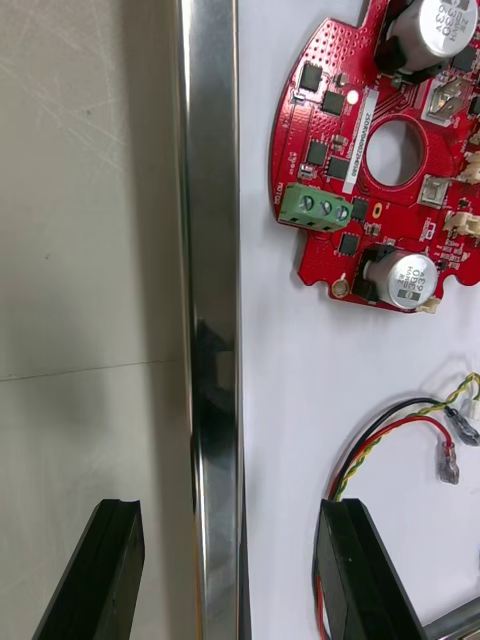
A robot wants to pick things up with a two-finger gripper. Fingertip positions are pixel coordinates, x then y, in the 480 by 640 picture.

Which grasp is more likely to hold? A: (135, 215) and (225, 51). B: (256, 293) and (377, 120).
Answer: B

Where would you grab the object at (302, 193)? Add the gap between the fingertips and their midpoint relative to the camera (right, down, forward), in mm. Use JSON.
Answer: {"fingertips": [[293, 266], [328, 147]], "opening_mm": 33, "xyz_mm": [22, -31, 109]}

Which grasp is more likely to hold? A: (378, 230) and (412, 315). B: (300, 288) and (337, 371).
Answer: A

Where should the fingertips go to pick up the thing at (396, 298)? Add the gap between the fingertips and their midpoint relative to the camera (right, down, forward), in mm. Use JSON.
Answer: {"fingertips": [[379, 339], [408, 210]], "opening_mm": 38, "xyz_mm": [47, -12, 113]}

